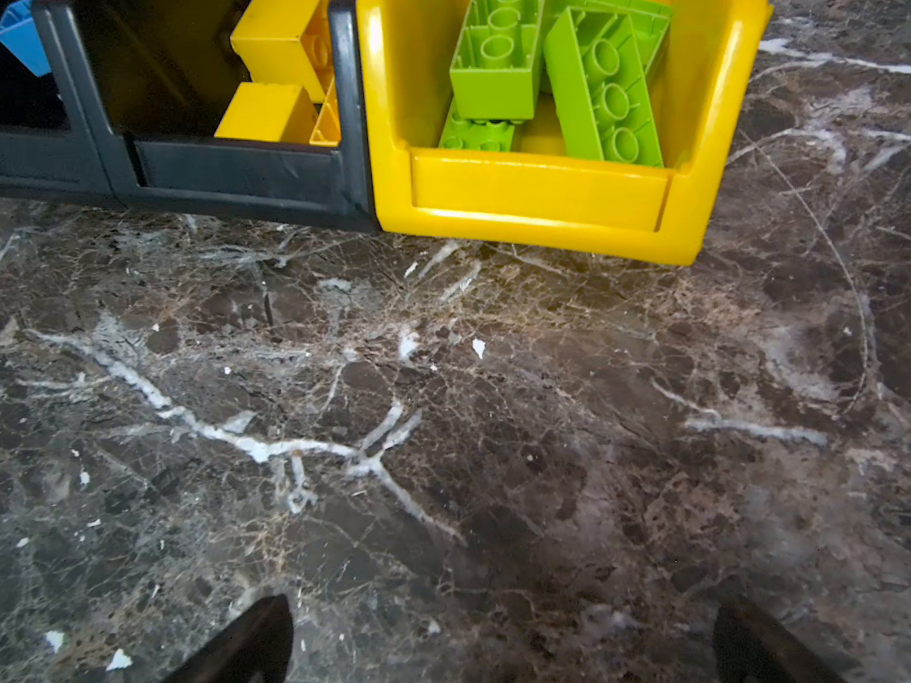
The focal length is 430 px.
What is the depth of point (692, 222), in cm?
14.4
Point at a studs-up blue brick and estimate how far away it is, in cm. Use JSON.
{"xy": [18, 30], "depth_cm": 20.3}
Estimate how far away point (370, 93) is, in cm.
14.5
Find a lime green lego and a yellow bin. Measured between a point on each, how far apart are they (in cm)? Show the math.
Lime green lego: at (603, 107), depth: about 16.5 cm
Yellow bin: at (527, 197), depth: about 15.3 cm
Gap across the image: about 4.8 cm
Depth gap = 16.5 - 15.3 = 1.2 cm
Distance = sqrt(gap across the image^2 + depth gap^2) = sqrt(4.8^2 + 1.2^2) = 4.9 cm
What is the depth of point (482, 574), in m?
0.147
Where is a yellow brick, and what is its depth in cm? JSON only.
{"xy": [268, 112], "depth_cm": 18.7}
